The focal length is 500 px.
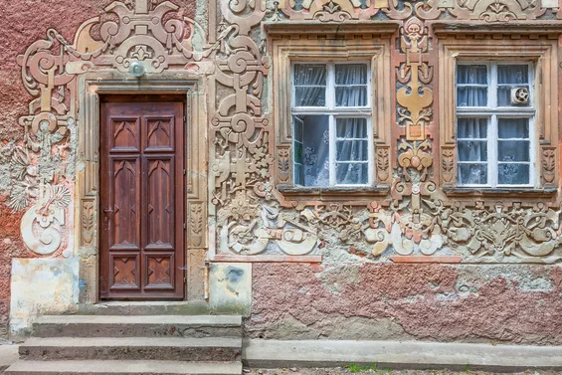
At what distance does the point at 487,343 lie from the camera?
538cm

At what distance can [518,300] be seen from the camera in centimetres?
540

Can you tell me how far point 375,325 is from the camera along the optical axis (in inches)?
214

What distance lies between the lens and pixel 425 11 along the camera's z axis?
5.59 metres

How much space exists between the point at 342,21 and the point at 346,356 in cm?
357

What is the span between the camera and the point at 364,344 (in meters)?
5.31

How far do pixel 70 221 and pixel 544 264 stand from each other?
206 inches

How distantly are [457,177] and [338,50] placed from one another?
6.36 feet

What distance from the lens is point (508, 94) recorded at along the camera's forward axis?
5.67m

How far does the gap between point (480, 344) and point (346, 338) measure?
144 centimetres

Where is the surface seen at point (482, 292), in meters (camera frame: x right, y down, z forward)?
(2.19, 1.14, 5.41)

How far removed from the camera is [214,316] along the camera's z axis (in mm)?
5357

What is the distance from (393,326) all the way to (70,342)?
3.35 metres

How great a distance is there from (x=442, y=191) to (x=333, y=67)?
1850mm

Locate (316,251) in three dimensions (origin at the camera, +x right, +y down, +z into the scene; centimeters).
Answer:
(39, 70, 549)

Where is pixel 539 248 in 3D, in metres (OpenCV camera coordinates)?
(2.82, 0.66, 5.44)

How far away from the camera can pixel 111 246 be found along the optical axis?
566cm

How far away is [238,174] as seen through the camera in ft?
18.2
